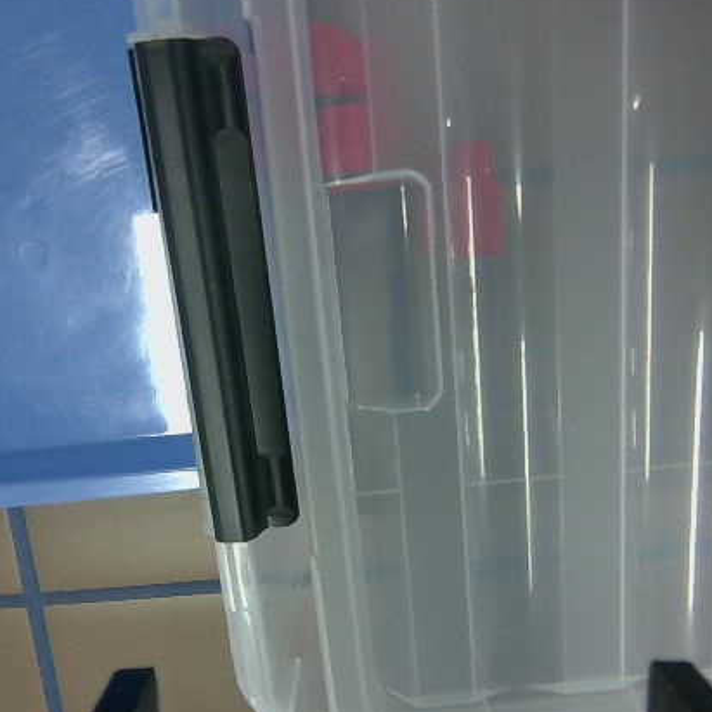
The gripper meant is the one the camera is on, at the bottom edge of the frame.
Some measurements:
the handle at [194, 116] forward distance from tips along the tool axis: 11.3 cm
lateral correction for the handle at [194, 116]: left
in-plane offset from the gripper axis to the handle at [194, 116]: left by 5.8 cm / up by 13.4 cm
